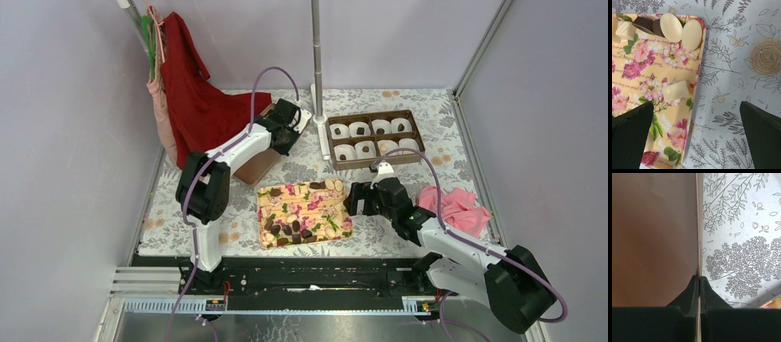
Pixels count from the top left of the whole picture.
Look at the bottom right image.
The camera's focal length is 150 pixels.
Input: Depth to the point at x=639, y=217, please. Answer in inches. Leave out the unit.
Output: 6.7
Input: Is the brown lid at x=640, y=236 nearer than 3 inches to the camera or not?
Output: No.
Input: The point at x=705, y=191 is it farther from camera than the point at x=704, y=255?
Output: No.
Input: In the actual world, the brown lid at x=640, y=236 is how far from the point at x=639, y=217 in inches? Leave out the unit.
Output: 0.9
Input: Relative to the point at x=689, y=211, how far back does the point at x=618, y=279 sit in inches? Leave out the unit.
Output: 1.9
